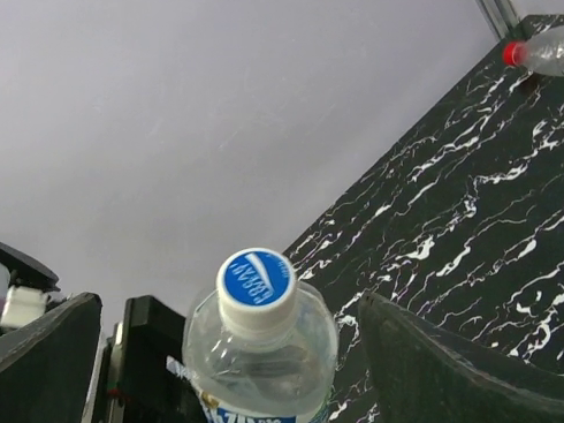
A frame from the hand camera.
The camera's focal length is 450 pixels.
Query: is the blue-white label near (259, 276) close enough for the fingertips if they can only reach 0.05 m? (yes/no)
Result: Yes.
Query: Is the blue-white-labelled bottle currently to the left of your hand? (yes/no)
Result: No.
